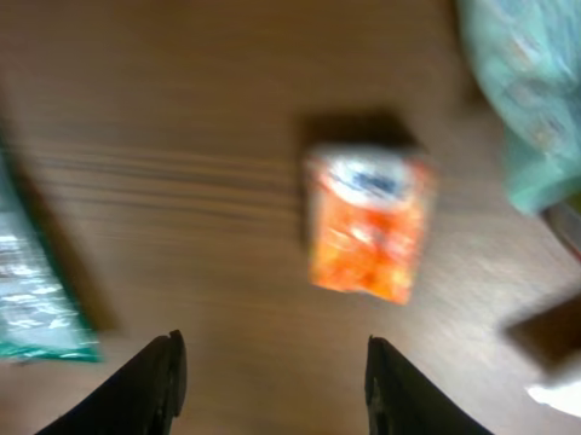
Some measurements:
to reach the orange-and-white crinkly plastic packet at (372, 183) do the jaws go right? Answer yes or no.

Yes

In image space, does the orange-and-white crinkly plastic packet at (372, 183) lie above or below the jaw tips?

Above.

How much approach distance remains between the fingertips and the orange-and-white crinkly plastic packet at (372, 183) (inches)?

Roughly 3.8 inches.

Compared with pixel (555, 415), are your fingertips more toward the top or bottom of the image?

Top.

